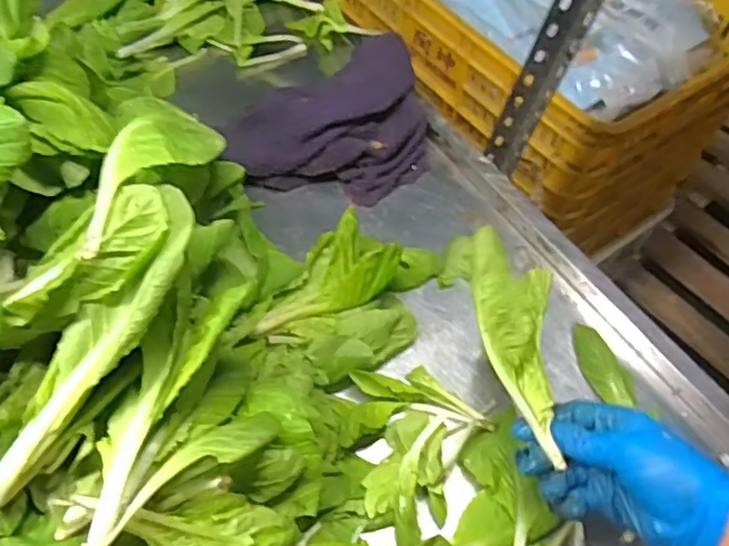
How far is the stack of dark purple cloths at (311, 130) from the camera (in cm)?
63.4
